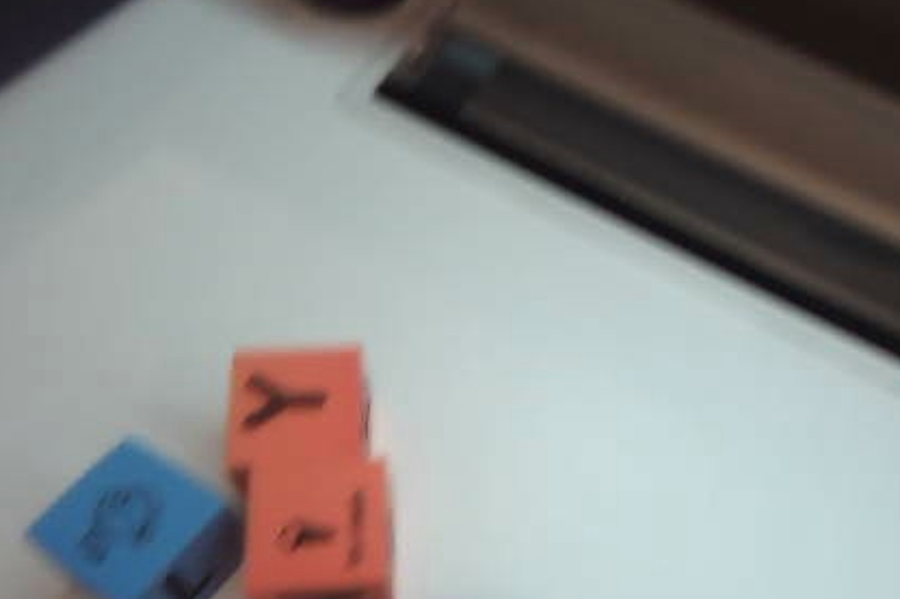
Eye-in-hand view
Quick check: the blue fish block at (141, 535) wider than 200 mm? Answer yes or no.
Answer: no
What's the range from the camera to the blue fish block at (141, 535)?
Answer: approx. 0.360 m
